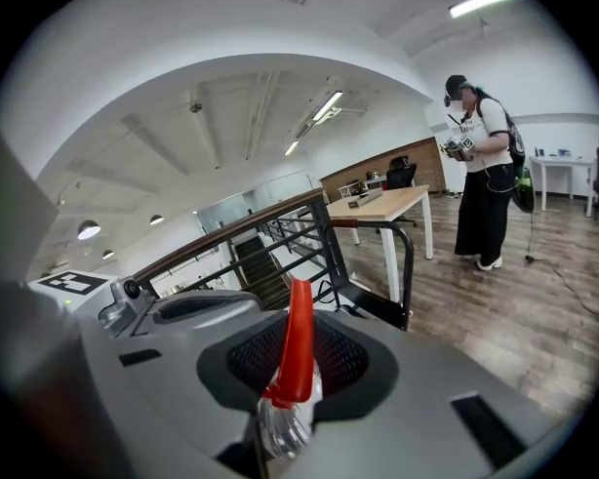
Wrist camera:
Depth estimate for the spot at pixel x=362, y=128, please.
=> 380.6 cm
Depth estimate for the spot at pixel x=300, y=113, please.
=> 373.5 cm
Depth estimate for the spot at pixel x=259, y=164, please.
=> 611.2 cm
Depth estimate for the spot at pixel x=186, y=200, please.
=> 532.3 cm
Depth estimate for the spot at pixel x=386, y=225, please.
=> 46.3 cm
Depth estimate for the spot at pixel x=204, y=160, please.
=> 461.0 cm
